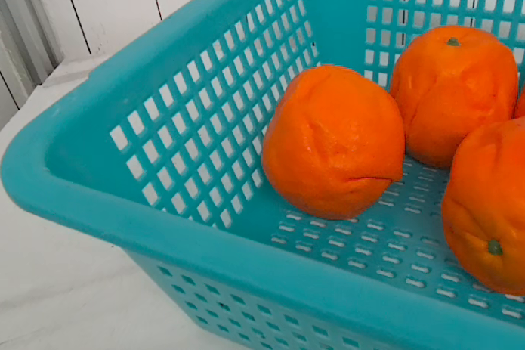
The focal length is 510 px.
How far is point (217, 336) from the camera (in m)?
0.218
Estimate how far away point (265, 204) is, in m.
0.266
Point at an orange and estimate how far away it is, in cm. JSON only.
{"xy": [333, 152], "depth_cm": 21.7}
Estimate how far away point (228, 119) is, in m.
0.251
